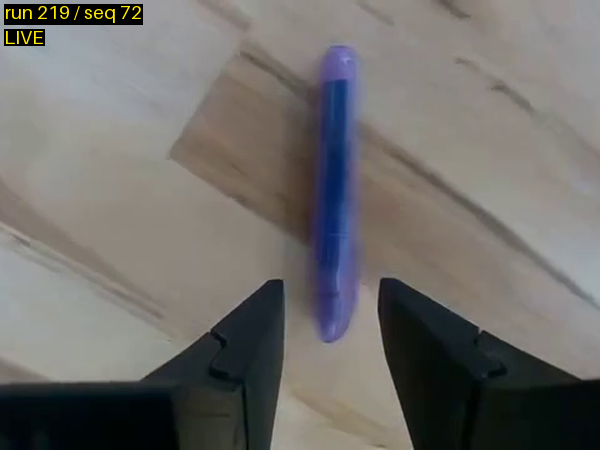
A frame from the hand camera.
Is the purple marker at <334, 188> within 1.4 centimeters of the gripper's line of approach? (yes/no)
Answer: no
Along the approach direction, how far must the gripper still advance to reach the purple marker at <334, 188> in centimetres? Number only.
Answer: 2.0
